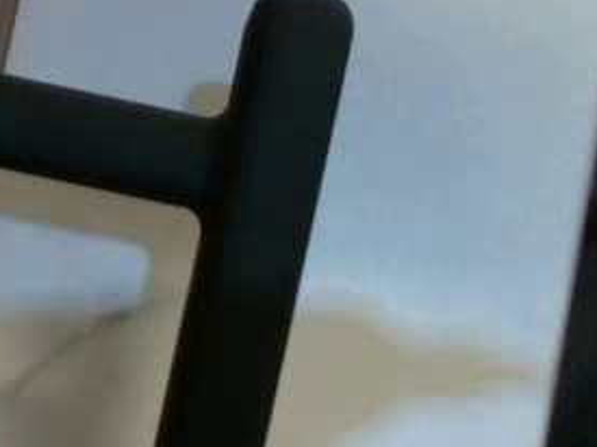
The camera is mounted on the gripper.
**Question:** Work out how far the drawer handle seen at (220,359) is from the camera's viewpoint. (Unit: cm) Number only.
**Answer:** 18.0

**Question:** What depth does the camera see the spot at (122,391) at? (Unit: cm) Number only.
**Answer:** 25.0

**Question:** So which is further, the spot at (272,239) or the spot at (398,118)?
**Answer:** spot at (398,118)

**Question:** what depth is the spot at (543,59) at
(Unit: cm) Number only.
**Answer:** 26.6

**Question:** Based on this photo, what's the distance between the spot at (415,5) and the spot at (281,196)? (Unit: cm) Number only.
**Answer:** 9.4

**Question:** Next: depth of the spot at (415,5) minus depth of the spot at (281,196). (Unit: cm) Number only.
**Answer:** 8.2

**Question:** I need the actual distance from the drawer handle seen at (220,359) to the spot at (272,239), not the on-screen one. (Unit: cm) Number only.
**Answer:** 1.8

